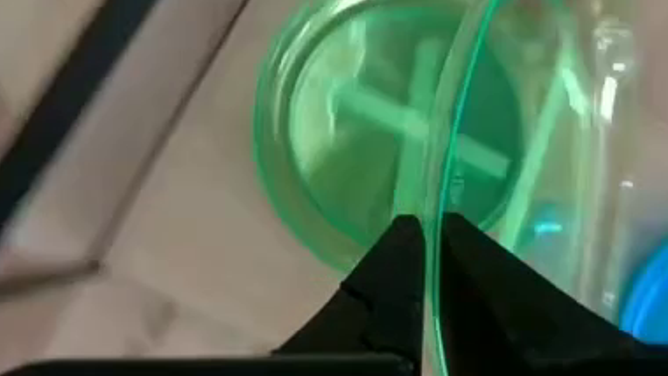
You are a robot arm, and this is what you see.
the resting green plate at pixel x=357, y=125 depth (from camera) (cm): 28
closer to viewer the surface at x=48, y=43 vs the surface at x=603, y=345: surface at x=603, y=345
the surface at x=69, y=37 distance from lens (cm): 30
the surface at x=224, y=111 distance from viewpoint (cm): 27
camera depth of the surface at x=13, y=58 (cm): 30
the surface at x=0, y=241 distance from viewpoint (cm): 29
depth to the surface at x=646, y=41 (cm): 36
